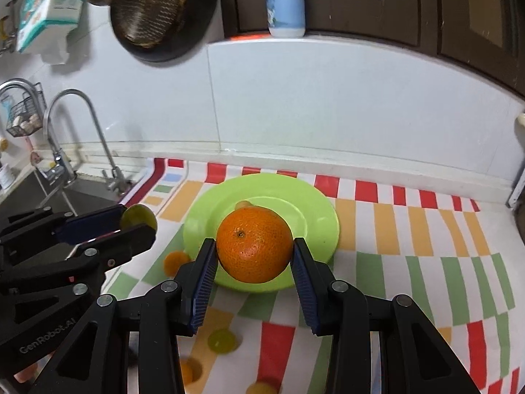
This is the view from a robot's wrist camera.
Should the sink tap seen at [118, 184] be moved right or left so that it lands in the horizontal middle of the photo?
Right
State whether the sink tap lies to the right or left of the orange seen at [253, 238] as seen in the image.
Left
Taking the lime-green plate seen at [308, 212] as the reference, is the orange seen at [253, 238] closer or farther from the camera's point of view?
Closer
Going by the photo, to move the sink tap to where the lime-green plate seen at [308, 212] is, would you go right or left?
Right
